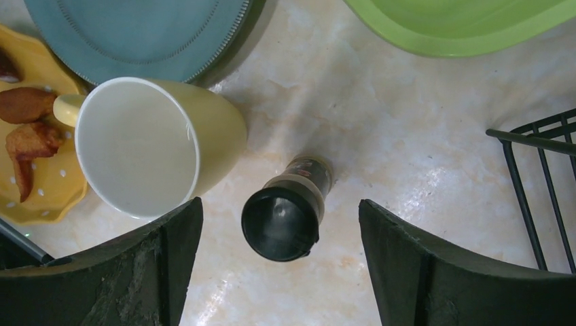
Query: distance left right from fingers to the blue-grey plate at (153,39)? Roughly is fine. Don't use digits.
Result: Eleven centimetres left
Query: Which is closer to the end-of-arm tool, the yellow plate at (58,191) or the yellow cup?
Result: The yellow cup
